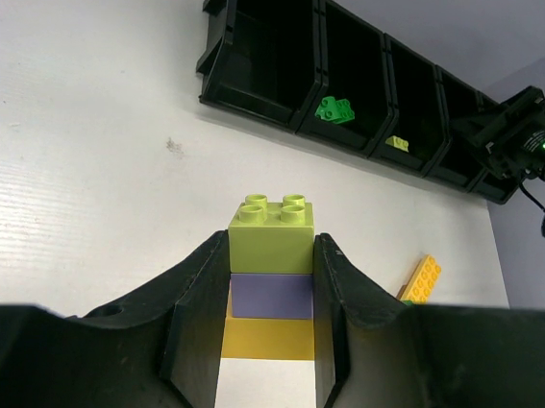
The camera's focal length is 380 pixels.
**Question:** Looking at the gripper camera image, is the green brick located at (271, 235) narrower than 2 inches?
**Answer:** Yes

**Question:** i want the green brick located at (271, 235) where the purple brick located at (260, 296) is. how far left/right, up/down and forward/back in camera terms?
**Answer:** 0.2 inches left / 0.9 inches down / 0.3 inches forward

